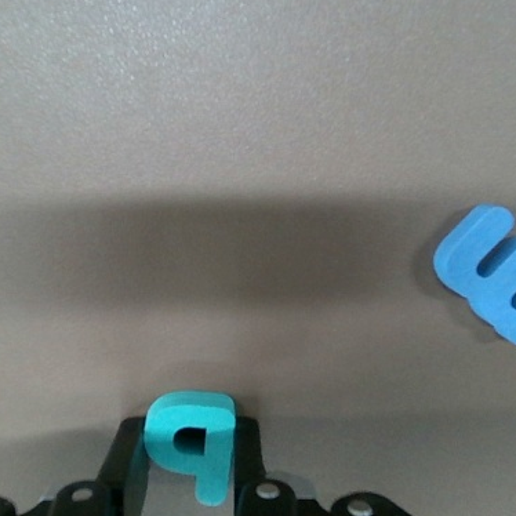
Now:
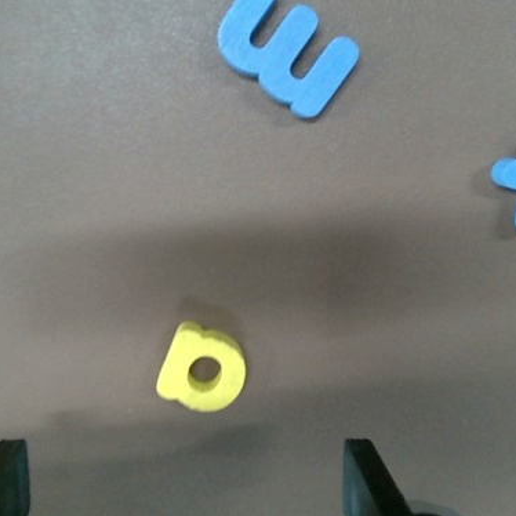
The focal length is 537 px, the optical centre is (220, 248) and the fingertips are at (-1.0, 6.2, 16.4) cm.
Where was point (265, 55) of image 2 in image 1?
[489, 285]
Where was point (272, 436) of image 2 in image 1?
out of view
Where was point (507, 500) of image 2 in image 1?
out of view
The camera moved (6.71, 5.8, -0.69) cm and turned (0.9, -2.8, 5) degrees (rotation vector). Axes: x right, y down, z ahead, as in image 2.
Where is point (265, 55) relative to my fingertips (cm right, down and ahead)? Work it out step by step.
Same point in image 1: (489, 285)
Lens distortion: small
Without the rotation = (489, 285) rotated by (-0.9, 2.8, -5) degrees = (526, 269)
Disparity in x = 526 − 265 = 261 px
Pixels from centre = 526 − 220 = 306 px
Depth = (focal length × move right − pixels from centre × move ahead) / disparity = (537 × 6.71 − 306 × (-0.69)) / 261 = (3603.27 − (-211.14)) / 261 = 3814.41 / 261 = 14.6 cm
Right of the camera = (x − centre x) × depth / focal length = (265 − 220) × 14.6 / 537 = 1.2 cm
Down from the camera = (y − centre y) × depth / focal length = (55 − 248) × 14.6 / 537 = -5.2 cm
Offset = (right, down, depth) − fingertips = (1.2, -5.2, 14.6) − (-1.0, 6.2, 16.4) = (2.2, -11.4, -1.8) cm
Is that point where the fingertips would close? no
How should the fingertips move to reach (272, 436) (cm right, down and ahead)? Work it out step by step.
Same point in image 1: out of view, so can't triangulate
Estimated depth ≈ 17.4 cm
Right of the camera = (x − centre x) × depth / focal length = (272 − 220) × 17.4 / 537 = 1.7 cm
Down from the camera = (y − centre y) × depth / focal length = (436 − 248) × 17.4 / 537 = 6.1 cm
Offset = (right, down, depth) − fingertips = (1.7, 6.1, 17.4) − (-1.0, 6.2, 16.4) = (2.7, -0.1, 1.0) cm
Is that point where the fingertips would close? maybe
